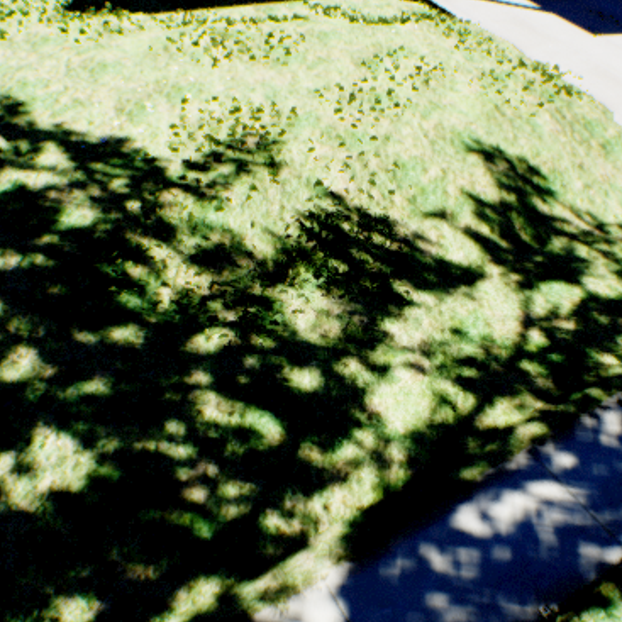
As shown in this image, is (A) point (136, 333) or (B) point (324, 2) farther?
(B) point (324, 2)

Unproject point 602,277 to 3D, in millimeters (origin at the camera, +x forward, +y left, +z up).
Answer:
(6803, -3843, 441)

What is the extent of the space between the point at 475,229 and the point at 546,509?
3906 mm

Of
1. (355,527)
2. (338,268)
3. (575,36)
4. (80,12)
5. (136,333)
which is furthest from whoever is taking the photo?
(575,36)

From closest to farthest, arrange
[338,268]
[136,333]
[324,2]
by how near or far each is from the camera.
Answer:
[136,333]
[338,268]
[324,2]

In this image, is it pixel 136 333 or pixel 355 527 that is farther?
pixel 136 333

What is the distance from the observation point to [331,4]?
42.2ft

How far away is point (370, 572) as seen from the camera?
13.3 feet

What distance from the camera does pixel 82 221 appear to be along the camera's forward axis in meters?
6.54

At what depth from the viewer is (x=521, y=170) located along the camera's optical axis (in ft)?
25.7

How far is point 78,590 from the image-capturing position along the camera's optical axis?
162 inches

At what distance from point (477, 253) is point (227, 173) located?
338 cm

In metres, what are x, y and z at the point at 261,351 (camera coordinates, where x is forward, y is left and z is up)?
(5.73, 0.49, -0.44)

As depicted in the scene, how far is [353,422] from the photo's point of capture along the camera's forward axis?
17.0 feet

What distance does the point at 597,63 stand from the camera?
11.0 metres

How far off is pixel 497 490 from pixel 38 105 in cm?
789

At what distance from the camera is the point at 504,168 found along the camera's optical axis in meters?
7.80

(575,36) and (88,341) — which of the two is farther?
(575,36)

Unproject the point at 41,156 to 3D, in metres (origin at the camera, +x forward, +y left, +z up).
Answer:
(7.35, 3.36, 1.93)

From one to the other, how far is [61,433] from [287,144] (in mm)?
4718

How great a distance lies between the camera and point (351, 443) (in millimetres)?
5004

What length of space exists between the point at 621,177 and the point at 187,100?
6.84 meters

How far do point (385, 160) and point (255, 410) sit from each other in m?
4.20
